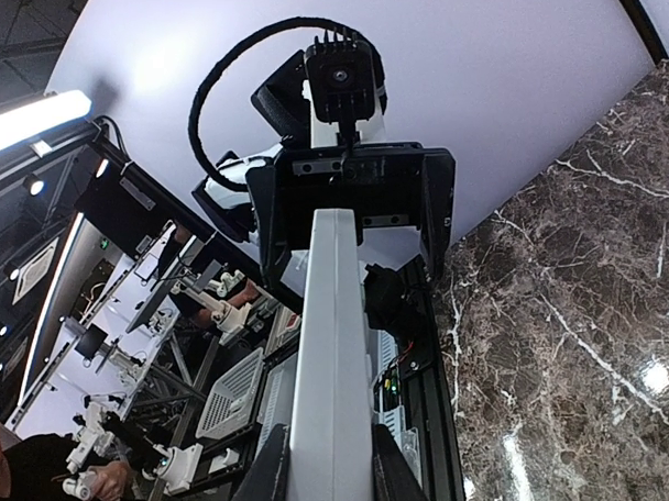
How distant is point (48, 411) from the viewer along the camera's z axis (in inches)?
91.66

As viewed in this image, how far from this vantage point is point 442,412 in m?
0.479

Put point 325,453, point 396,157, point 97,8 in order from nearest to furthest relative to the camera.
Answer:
point 325,453 < point 396,157 < point 97,8

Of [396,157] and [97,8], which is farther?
[97,8]

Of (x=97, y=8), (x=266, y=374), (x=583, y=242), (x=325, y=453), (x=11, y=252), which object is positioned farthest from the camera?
(x=11, y=252)

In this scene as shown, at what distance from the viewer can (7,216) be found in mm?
3058

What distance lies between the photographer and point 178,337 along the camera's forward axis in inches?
143.09

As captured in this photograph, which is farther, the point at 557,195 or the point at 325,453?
the point at 557,195

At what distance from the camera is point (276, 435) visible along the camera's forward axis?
8.3 cm

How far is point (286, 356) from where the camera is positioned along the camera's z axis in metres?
1.002

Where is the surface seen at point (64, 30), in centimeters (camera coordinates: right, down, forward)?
(-212.6, -174.2, 208.7)

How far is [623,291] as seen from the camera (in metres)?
0.364

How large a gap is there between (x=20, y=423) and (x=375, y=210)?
133.58 inches

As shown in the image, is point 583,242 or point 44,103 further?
point 44,103

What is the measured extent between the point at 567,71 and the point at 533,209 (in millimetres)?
296

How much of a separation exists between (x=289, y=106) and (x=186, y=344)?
3850 mm

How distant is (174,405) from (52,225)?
301.3 centimetres

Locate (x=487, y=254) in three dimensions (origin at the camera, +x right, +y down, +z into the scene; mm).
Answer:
(272, 7, 633)

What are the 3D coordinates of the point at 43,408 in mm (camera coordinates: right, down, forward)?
(-2427, 1325, 2308)

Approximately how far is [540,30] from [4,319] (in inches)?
219.85

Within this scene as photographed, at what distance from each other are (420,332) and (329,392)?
0.566 m

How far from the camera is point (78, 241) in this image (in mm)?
4706

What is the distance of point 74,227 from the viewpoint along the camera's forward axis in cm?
458.7
